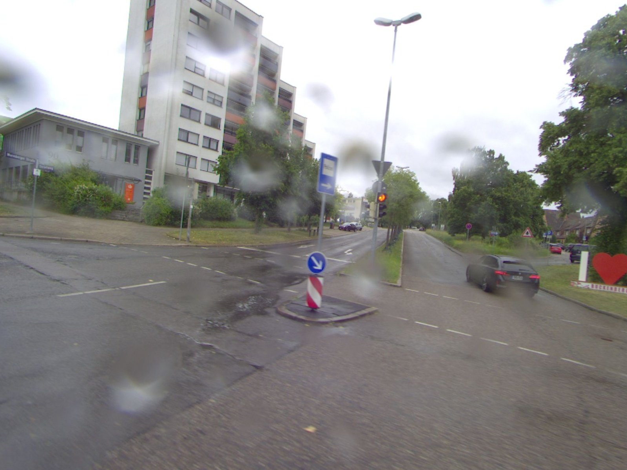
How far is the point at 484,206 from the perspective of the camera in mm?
53310

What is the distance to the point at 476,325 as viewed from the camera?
875 cm

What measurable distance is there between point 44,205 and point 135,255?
2437 centimetres

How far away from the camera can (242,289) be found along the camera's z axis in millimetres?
10070

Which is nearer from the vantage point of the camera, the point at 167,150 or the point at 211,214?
the point at 211,214

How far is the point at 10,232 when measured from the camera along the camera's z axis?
15877 mm

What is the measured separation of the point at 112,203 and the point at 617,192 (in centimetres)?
3450

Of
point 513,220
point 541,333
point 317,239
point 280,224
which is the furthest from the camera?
point 513,220

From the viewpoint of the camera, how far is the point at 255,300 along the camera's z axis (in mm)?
8881

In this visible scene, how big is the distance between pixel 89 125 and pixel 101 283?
120 feet

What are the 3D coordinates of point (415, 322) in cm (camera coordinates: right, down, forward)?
(227, 186, 840)

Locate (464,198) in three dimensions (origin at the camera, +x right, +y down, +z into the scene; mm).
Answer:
(22468, -5193, 56955)

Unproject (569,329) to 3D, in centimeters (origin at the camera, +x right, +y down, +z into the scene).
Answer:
(664, 235, 973)

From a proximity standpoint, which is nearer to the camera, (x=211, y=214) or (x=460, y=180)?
(x=211, y=214)

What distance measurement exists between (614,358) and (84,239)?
62.3 feet

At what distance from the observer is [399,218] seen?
82.7ft

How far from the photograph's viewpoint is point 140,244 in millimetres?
18208

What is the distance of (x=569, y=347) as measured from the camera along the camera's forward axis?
762cm

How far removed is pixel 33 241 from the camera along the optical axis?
49.0 feet

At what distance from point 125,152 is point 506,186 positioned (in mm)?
56122

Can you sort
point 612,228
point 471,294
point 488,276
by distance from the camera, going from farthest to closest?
point 612,228 → point 488,276 → point 471,294

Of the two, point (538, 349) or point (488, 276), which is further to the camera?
point (488, 276)

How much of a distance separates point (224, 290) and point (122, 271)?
2.90m
